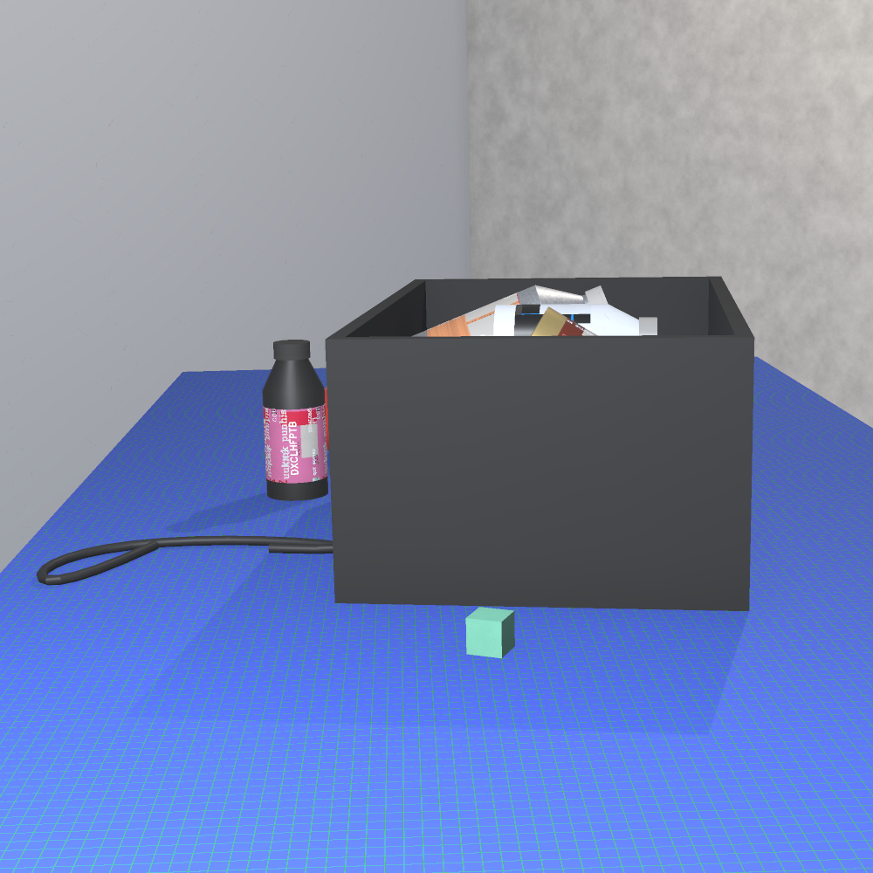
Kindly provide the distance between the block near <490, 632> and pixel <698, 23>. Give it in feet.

Approx. 10.3 feet.

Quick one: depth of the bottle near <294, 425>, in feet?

Approx. 4.0 feet.

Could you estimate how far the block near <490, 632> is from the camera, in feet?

Approx. 2.8 feet.

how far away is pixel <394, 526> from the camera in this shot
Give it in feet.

Approx. 3.1 feet.

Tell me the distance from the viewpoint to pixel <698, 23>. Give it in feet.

Approx. 12.1 feet.

